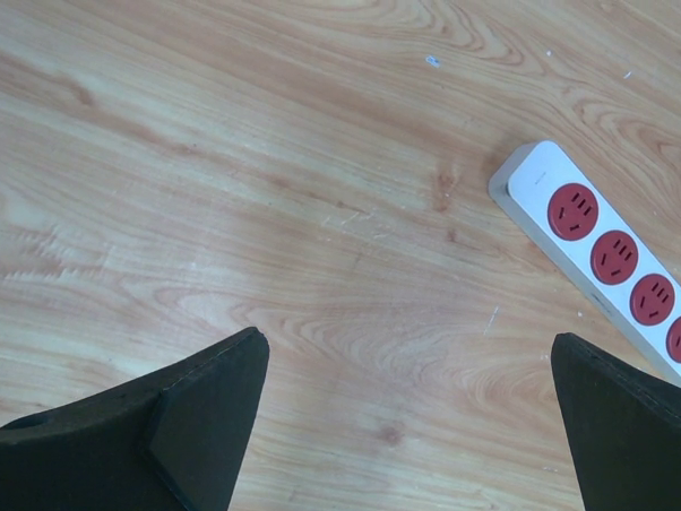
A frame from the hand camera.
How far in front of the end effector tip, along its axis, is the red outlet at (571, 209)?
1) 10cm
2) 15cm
2)
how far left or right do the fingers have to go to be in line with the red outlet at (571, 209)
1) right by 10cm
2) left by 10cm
1)
